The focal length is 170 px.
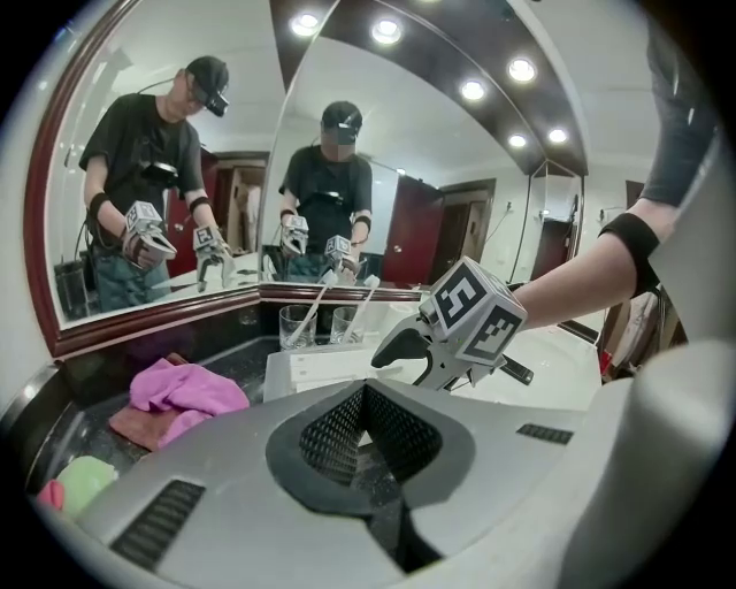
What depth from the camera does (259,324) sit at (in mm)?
354

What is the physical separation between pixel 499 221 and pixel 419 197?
95.7cm

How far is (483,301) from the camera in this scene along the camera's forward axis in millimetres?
125

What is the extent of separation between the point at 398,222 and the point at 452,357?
6.400ft

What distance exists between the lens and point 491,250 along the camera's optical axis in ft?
4.633

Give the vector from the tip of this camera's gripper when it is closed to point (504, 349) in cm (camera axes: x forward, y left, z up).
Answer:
(3.3, -13.4, -0.5)

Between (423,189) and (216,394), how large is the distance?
2373 mm

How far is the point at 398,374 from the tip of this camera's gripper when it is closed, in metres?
0.212

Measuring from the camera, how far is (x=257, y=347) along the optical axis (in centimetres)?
33.2

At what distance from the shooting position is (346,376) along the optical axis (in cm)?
24.8

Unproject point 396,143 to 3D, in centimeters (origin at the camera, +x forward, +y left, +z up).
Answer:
(142.5, -32.8, 150.0)

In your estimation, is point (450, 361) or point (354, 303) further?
point (354, 303)

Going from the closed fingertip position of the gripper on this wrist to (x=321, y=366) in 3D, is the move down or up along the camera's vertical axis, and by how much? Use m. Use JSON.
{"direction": "down", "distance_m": 0.066}

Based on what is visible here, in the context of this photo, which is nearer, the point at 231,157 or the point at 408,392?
the point at 408,392

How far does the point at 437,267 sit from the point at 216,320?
7.642 feet

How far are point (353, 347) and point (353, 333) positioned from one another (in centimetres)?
6.8

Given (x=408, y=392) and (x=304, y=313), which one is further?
(x=304, y=313)

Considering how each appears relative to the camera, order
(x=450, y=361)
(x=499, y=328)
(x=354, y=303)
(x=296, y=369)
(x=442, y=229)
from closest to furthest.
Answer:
(x=499, y=328)
(x=450, y=361)
(x=296, y=369)
(x=354, y=303)
(x=442, y=229)

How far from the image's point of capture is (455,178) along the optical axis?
1738 millimetres

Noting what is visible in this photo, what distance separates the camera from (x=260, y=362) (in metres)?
0.297

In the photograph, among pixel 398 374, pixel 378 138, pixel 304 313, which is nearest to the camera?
pixel 398 374

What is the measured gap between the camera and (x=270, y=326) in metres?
0.367

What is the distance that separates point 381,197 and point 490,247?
1289 millimetres

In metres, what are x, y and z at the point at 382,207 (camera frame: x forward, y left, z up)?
(1.893, -0.217, 0.973)

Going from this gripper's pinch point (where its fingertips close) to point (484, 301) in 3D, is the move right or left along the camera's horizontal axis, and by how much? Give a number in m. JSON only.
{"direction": "right", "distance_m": 0.090}

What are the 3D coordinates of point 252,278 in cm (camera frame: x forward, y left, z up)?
(32.5, 23.1, 2.6)

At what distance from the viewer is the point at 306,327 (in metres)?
0.337
